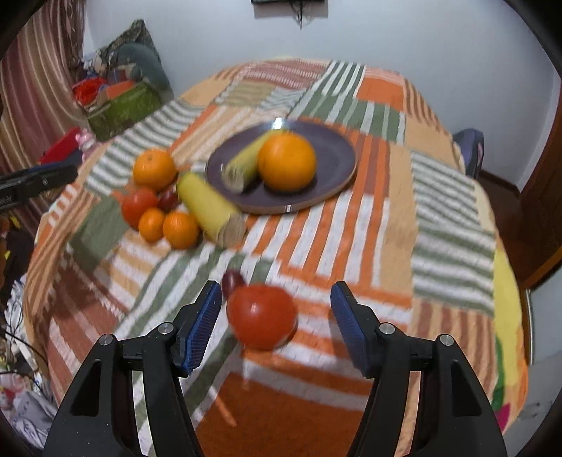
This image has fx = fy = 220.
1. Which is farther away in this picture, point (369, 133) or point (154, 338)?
Point (369, 133).
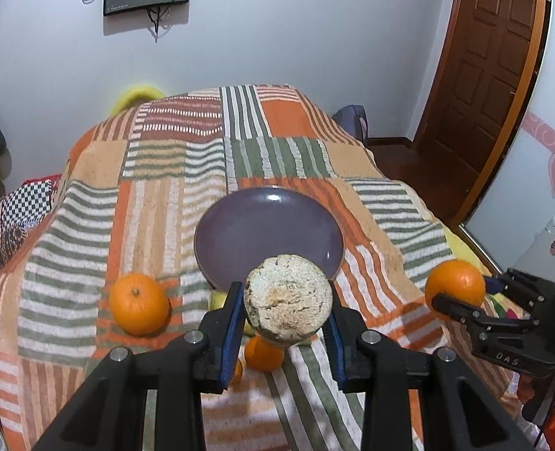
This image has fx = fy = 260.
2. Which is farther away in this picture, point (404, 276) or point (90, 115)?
Point (90, 115).
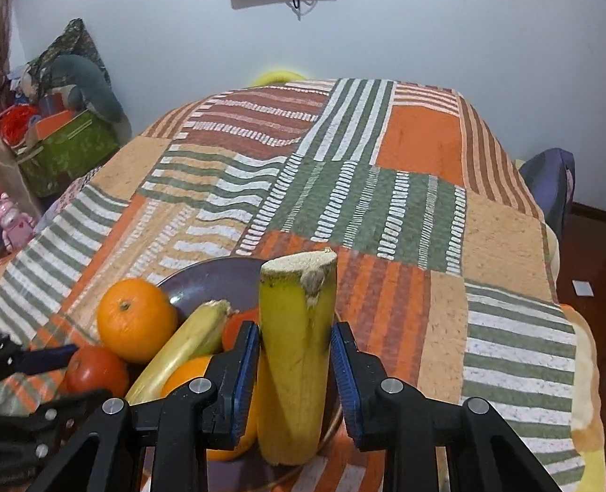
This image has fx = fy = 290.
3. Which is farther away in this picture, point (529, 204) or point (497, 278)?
Point (529, 204).
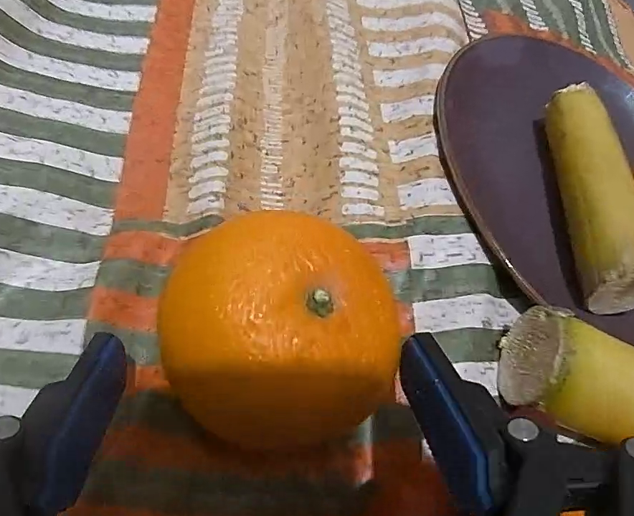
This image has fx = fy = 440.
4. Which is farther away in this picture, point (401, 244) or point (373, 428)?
Point (401, 244).
